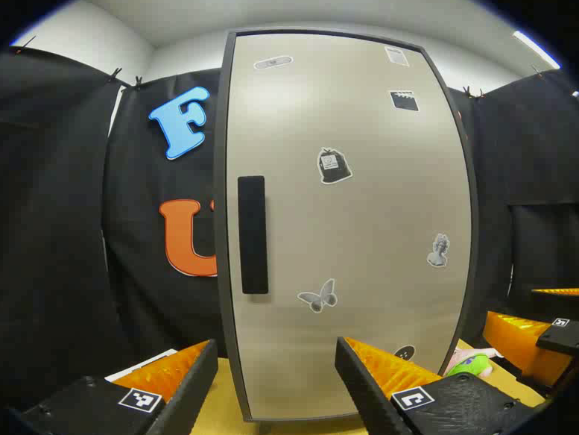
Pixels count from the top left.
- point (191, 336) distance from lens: 695 mm
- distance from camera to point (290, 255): 275 mm
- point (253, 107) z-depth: 284 mm
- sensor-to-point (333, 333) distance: 276 mm
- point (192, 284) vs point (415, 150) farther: point (192, 284)
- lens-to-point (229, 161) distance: 277 mm
